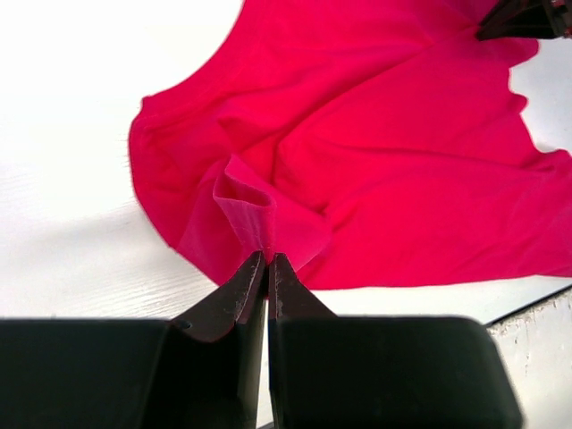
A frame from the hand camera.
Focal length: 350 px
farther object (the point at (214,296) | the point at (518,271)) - the point at (518,271)
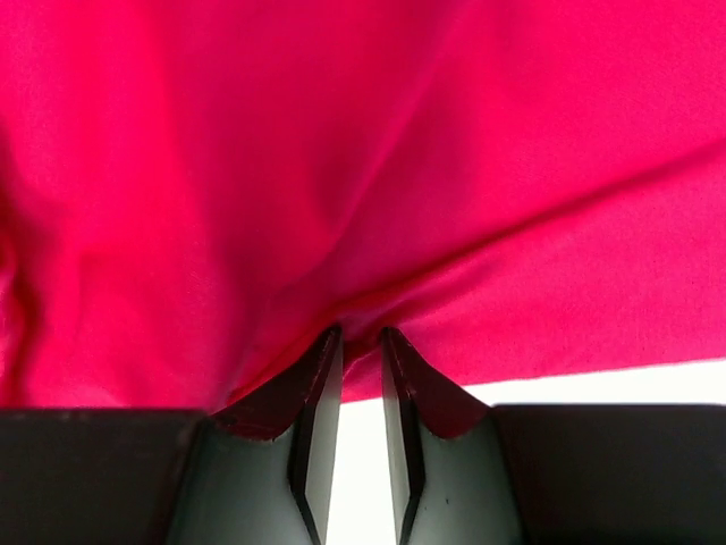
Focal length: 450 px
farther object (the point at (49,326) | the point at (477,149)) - the point at (49,326)
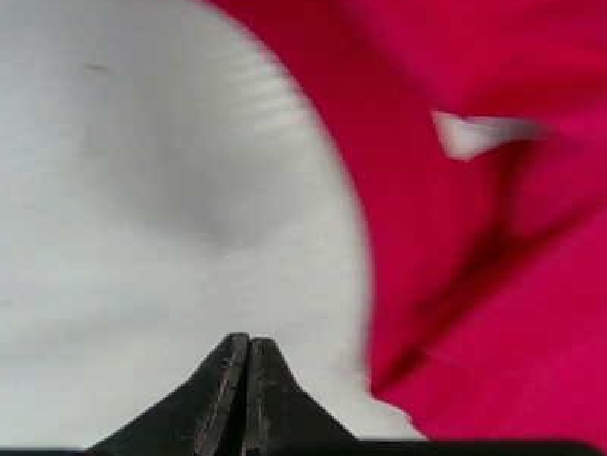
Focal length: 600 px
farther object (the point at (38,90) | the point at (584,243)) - the point at (584,243)
